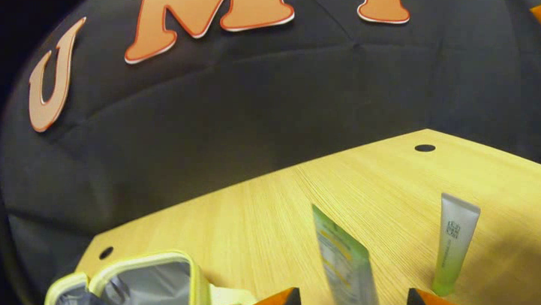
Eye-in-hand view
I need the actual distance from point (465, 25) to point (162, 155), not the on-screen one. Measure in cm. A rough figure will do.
98
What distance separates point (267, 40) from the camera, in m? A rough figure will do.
0.48
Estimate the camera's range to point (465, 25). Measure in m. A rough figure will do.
0.49
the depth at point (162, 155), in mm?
551
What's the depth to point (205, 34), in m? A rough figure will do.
0.46
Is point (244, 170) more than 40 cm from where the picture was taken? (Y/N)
Y.
